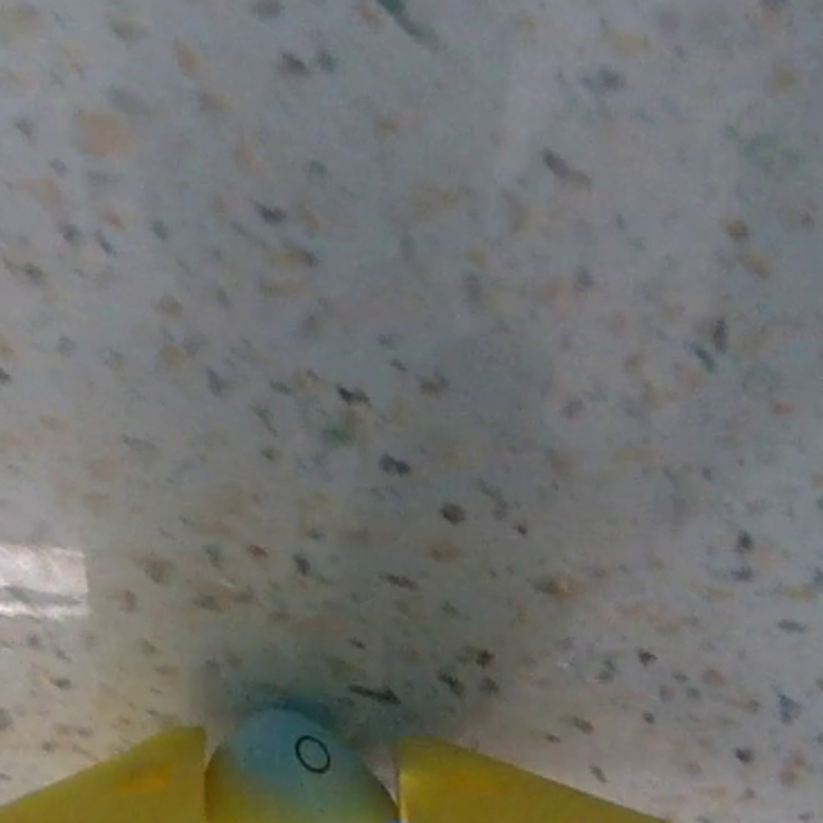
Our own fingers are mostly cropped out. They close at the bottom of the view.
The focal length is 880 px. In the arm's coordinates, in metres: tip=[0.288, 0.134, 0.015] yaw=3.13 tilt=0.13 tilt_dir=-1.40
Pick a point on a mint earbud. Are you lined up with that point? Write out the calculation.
Mint earbud: pixel (297, 772)
Going straight down, the gripper lands at: (307, 783)
Gap right in the image ≈ -0.001 m
Gap up in the image ≈ 0.004 m
Image right, in the arm's axes = (cos(yaw), sin(yaw)) = (cos(3.13), sin(3.13)) = (-1.000, 0.012)
Image up, in the arm's axes = (-sin(yaw), cos(yaw)) = (-0.012, -1.000)
Move = gap right × image right + gap up × image up = -0.001 × (-1.000, 0.012) + 0.004 × (-0.012, -1.000) = (0.001, -0.004) m
Target = tip + move = (0.288, 0.134) + (0.001, -0.004) = (0.289, 0.130) m
Distance to move = √(0.001² + (-0.004)²) = 0.004 m
Lined up (within 0.02 m)? 0.004 < 0.02, so yes
